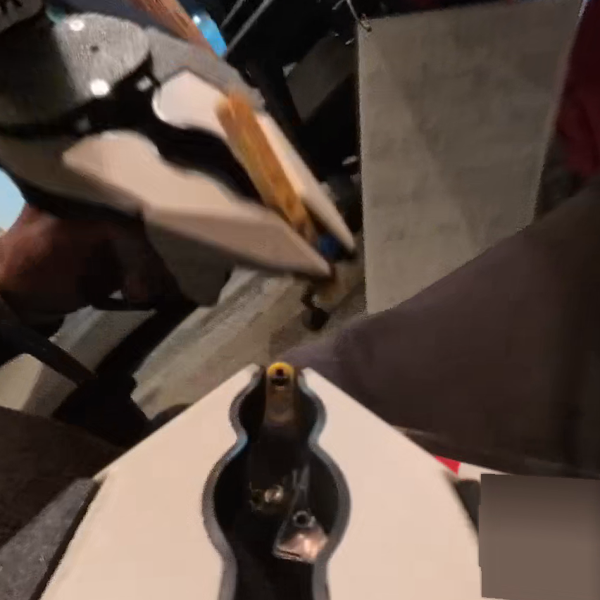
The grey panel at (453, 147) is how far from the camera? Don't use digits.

ninety-five centimetres

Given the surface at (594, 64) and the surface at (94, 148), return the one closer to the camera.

the surface at (94, 148)

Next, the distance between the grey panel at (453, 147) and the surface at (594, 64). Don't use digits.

thirty-eight centimetres

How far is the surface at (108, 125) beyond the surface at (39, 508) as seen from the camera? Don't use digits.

three centimetres

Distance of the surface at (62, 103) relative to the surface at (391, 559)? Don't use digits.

twenty-one centimetres

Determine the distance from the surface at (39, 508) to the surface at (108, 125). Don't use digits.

fifteen centimetres

